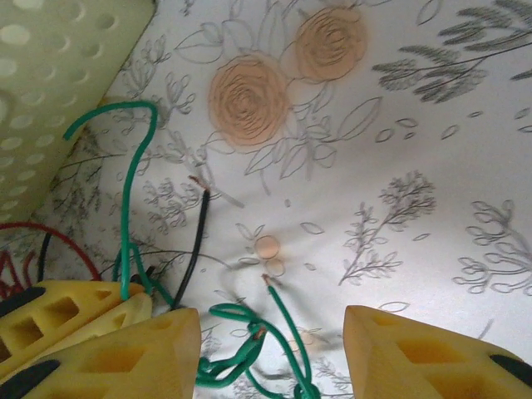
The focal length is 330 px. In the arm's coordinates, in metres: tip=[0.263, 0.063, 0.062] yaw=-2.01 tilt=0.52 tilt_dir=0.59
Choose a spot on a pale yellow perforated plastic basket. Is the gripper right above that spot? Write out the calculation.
Pale yellow perforated plastic basket: pixel (65, 49)
Spot straight below the gripper: (324, 262)
Gap right in the picture ≈ -0.100 m
Gap up in the picture ≈ 0.090 m
Picture right, in the arm's axes = (cos(yaw), sin(yaw)) = (cos(-2.01), sin(-2.01)) = (-0.425, -0.905)
Picture up, in the arm's axes = (-sin(yaw), cos(yaw)) = (0.905, -0.425)
Move = gap right · picture right + gap up · picture up = -0.100 · (-0.425, -0.905) + 0.090 · (0.905, -0.425) = (0.124, 0.052) m
New position = tip + move = (0.263, 0.063) + (0.124, 0.052) = (0.387, 0.115) m
Length of the move = √(0.124² + 0.052²) = 0.134 m
Lined up (within 0.02 m)? 0.134 ≥ 0.02, so no
